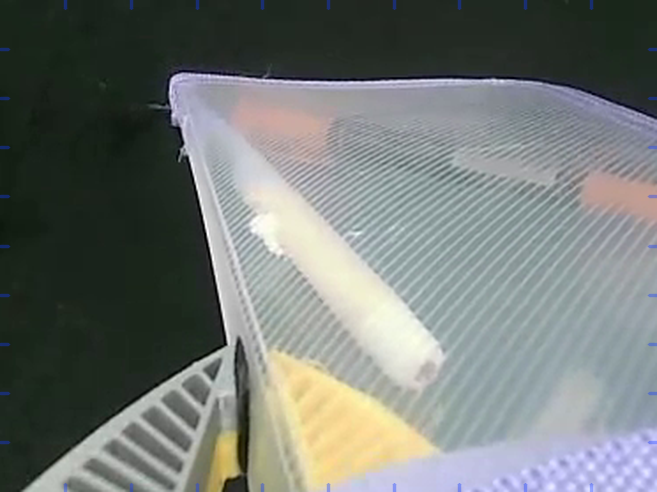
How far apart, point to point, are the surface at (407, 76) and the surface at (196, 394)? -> 20.5 cm
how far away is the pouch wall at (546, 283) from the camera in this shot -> 23.1 cm
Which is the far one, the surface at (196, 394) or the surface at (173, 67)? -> the surface at (173, 67)
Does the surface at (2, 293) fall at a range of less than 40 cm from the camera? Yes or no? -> yes
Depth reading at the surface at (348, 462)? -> 10.2 cm
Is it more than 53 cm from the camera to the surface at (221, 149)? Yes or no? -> no
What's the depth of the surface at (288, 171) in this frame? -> 25.5 cm
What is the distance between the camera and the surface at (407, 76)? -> 30.3 cm
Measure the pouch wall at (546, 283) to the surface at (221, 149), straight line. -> 10.6 cm
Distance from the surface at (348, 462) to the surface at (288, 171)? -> 16.2 cm
